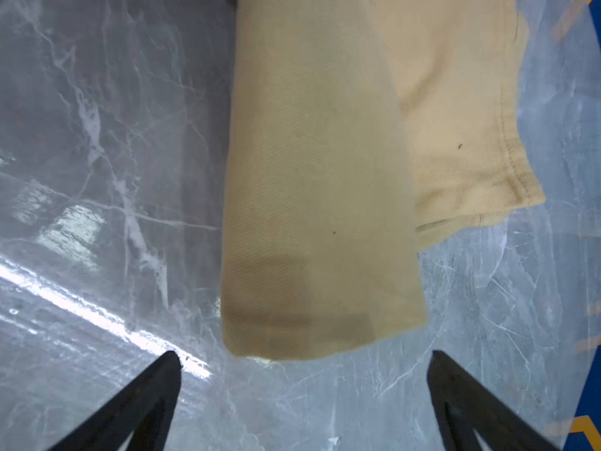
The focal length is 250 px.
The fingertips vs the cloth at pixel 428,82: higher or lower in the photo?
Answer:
The fingertips are lower in the photo.
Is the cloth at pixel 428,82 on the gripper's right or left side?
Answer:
Right, as far as I can tell.
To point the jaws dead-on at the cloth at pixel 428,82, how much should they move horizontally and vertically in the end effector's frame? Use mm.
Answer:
It's 93 mm right and 90 mm up in the gripper's frame.
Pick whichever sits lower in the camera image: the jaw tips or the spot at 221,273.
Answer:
In the camera image, the jaw tips appear lower than the spot at 221,273.
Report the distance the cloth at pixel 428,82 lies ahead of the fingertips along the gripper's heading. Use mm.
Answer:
Approx. 157 mm.
